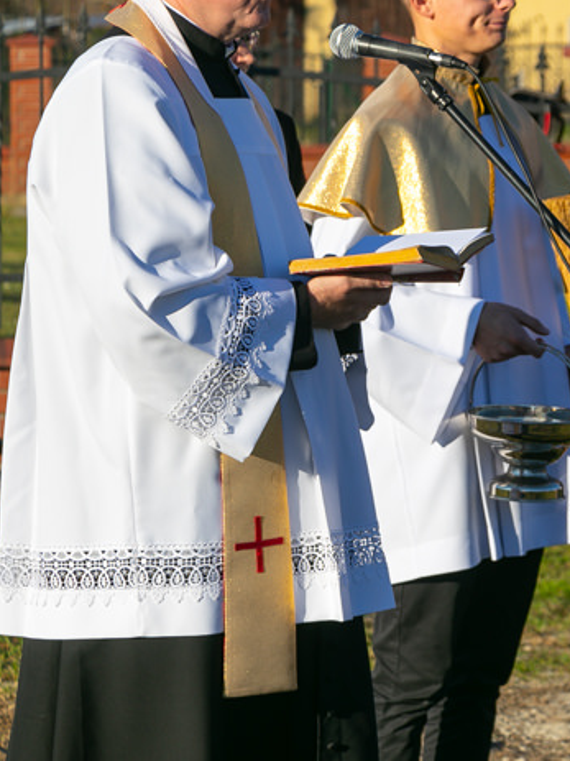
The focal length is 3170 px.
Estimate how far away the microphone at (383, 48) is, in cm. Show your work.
Opposite edges: (330, 49), (467, 62)
Real size across the line of sight ≈ 25.0 cm
Size in pixels = √((467 − 330)² + (62 − 49)²) = 138 px
Distance = focal length × real size / size in pixels = 3170 × 25.0 / 138 = 574.3 cm
